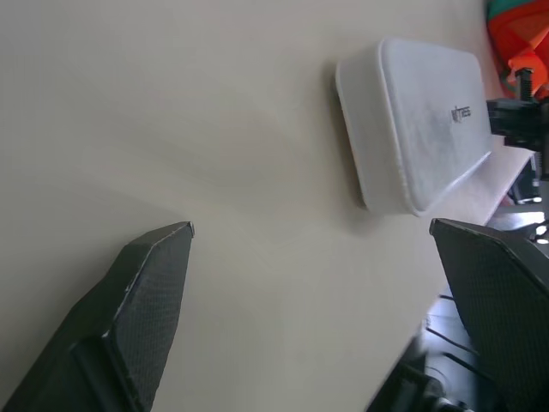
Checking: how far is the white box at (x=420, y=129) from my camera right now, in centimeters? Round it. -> Depth: 15 centimeters.
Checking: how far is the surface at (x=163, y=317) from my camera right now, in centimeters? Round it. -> Depth: 8 centimeters.
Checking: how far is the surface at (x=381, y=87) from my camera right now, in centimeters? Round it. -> Depth: 14 centimeters.
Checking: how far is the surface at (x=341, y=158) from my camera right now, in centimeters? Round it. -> Depth: 16 centimeters.
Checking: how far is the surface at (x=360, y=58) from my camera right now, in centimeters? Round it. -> Depth: 14 centimeters.
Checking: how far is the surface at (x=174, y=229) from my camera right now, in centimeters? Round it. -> Depth: 9 centimeters.
